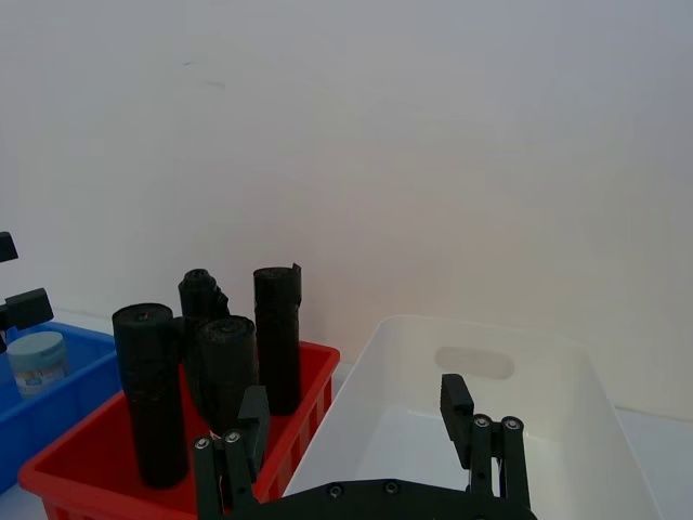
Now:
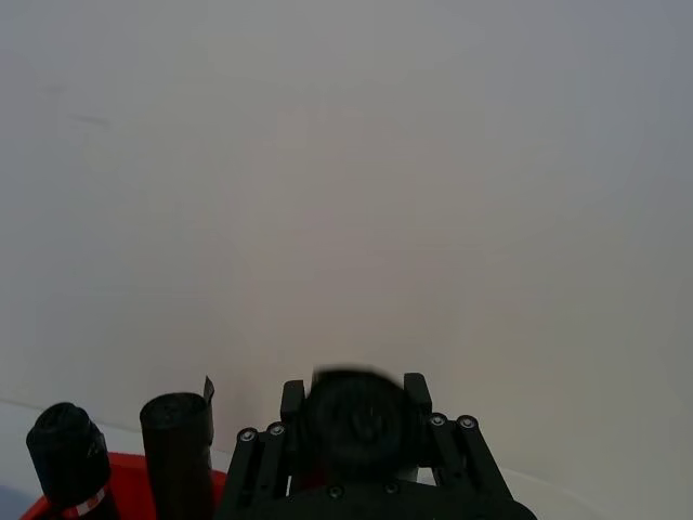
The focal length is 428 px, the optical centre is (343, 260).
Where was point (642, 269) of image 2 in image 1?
[616, 167]
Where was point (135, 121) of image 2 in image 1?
[244, 83]
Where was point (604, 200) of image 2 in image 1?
[584, 116]
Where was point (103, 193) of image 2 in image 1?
[215, 139]
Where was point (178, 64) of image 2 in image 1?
[278, 40]
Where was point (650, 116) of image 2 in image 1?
[610, 51]
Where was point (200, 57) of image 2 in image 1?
[294, 34]
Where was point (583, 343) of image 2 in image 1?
[577, 232]
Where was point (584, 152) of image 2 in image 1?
[566, 81]
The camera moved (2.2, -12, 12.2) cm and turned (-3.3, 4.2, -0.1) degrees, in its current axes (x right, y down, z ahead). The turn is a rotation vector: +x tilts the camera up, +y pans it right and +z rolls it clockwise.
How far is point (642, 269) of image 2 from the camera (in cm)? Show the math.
Same point in image 1: (616, 167)
Lens distortion: small
With the camera's turn undone = (616, 167) rotated by (3.3, -4.2, 0.1) degrees = (577, 146)
Parallax in y = 146 - 269 = -123 px
Pixels from centre = 146 - 260 = -114 px
Depth = (focal length * move down - pixels from centre * move ahead) / parallax = (428 * (-12) - (-114) * 12.2) / (-123) = (-5136 - (-1390.8)) / (-123) = -3745.2 / (-123) = 30.4 cm
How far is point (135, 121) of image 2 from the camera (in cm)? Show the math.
Same point in image 1: (244, 83)
Lens distortion: small
With the camera's turn undone = (244, 83) rotated by (3.3, -4.2, 0.1) degrees = (208, 49)
Parallax in x = 208 - 135 = 73 px
Pixels from centre = 208 - 343 = -135 px
Depth = (focal length * move right - pixels from centre * move ahead) / parallax = (428 * 2.2 - (-135) * 12.2) / 73 = (941.6 - (-1647)) / 73 = 2588.6 / 73 = 35.5 cm
